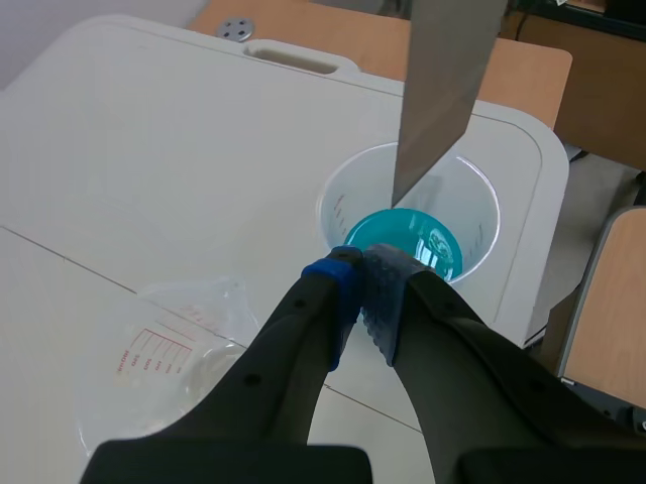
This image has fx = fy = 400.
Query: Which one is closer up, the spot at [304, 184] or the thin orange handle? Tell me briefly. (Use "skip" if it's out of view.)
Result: skip
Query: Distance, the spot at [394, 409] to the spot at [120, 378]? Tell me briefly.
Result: Just about 184 millimeters.
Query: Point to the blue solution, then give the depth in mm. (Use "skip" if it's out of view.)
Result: [409, 239], 266 millimeters
